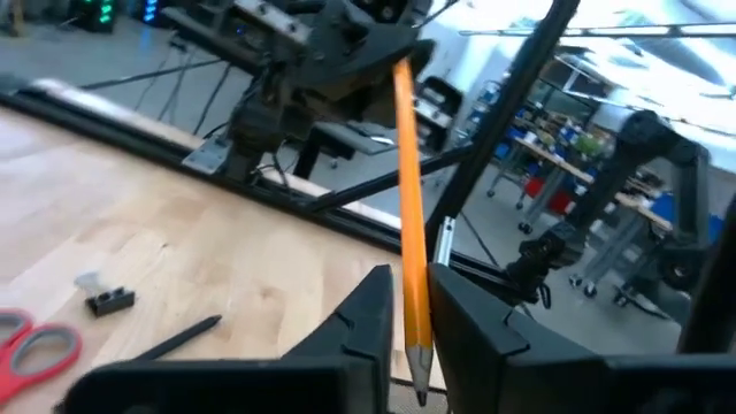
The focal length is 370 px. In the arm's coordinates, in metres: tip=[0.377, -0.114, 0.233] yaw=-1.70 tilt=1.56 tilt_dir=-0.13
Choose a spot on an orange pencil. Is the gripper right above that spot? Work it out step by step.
Orange pencil: pixel (408, 231)
Spot straight below the gripper: (405, 275)
Offset right in the picture ≈ -0.003 m
Offset up in the picture ≈ 0.008 m
Picture right, in the arm's axes = (cos(yaw), sin(yaw)) = (cos(-1.70), sin(-1.70)) = (-0.129, -0.992)
Picture up, in the arm's axes = (-sin(yaw), cos(yaw)) = (0.992, -0.129)
Move = offset right × picture right + offset up × picture up = -0.003 × (-0.129, -0.992) + 0.008 × (0.992, -0.129) = (0.008, 0.002) m
New position = tip + move = (0.377, -0.114) + (0.008, 0.002) = (0.385, -0.112) m
Length of the move = √(0.008² + 0.002²) = 0.008 m
Lined up (within 0.02 m)? 0.008 < 0.02, so yes
